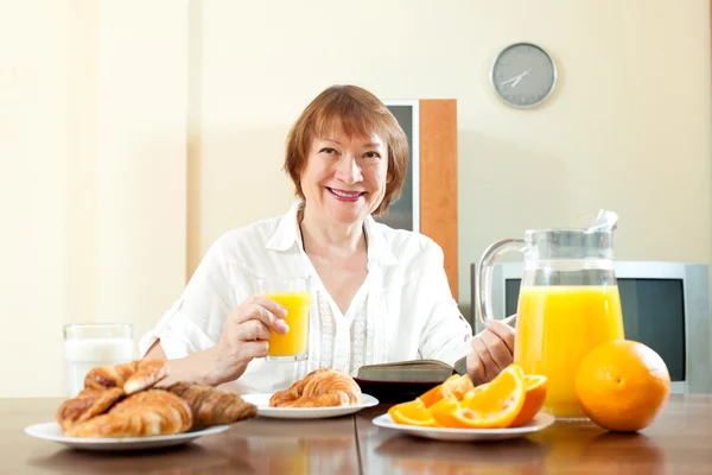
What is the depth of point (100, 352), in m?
1.182
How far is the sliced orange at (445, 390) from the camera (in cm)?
108.8
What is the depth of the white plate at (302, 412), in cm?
117.9
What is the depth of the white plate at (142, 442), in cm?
90.8
